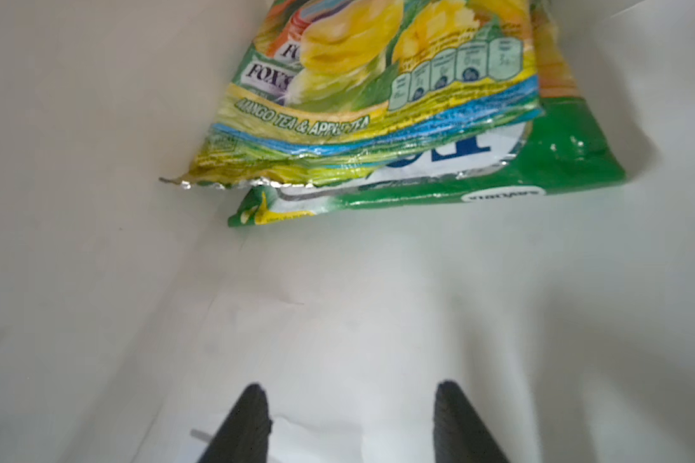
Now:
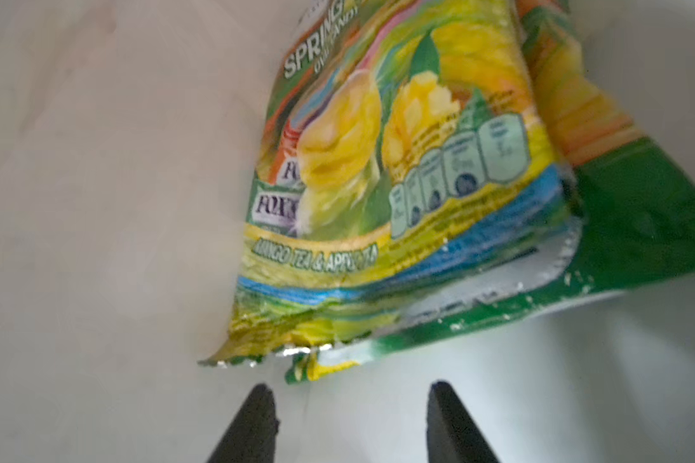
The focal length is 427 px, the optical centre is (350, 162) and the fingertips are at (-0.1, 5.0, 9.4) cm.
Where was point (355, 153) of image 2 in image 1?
[363, 50]
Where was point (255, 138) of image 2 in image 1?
[257, 17]
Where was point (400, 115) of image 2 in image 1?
[423, 23]
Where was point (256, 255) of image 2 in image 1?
[239, 110]
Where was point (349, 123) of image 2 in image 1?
[364, 26]
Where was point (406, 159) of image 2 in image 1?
[420, 55]
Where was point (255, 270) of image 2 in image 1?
[235, 120]
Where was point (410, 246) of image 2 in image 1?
[408, 113]
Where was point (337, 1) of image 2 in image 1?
out of view
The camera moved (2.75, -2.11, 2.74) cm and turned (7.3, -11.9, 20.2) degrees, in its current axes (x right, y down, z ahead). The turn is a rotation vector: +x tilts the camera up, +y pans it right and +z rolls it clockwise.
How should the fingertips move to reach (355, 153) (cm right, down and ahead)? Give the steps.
Same point in image 1: (363, 50)
Lens distortion: small
Corrected for the turn = (363, 50) rotated by (-7.3, 11.9, -20.2) degrees = (420, 91)
Parallax in x = 420 - 355 = 65 px
Pixels from centre = 420 - 350 = 70 px
Depth = (focal length · move right - pixels from centre · move ahead) / parallax = (427 · 2.75 - 70 · 2.74) / 65 = (1174.25 - 191.8) / 65 = 982.45 / 65 = 15.1 cm
Right of the camera = (x - centre x) · depth / focal length = (355 - 350) · 15.1 / 427 = 0.2 cm
Down from the camera = (y - centre y) · depth / focal length = (153 - 162) · 15.1 / 427 = -0.3 cm
From the fingertips = (right, down, depth) - fingertips = (0.2, -0.3, 15.1) - (-0.1, 5.0, 9.4) = (0.3, -5.3, 5.7) cm
Between the fingers? no
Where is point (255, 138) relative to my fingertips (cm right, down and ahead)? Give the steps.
Same point in image 1: (257, 17)
Lens distortion: small
Corrected for the turn = (257, 17) rotated by (-7.3, 11.9, -20.2) degrees = (315, 101)
Parallax in x = 315 - 255 = 60 px
Pixels from centre = 315 - 350 = -35 px
Depth = (focal length · move right - pixels from centre · move ahead) / parallax = (427 · 2.75 - (-35) · 2.74) / 60 = (1174.25 - (-95.9)) / 60 = 1270.15 / 60 = 21.2 cm
Right of the camera = (x - centre x) · depth / focal length = (255 - 350) · 21.2 / 427 = -4.7 cm
Down from the camera = (y - centre y) · depth / focal length = (138 - 162) · 21.2 / 427 = -1.2 cm
From the fingertips = (right, down, depth) - fingertips = (-4.7, -1.2, 21.2) - (-0.1, 5.0, 9.4) = (-4.6, -6.2, 11.8) cm
Between the fingers? no
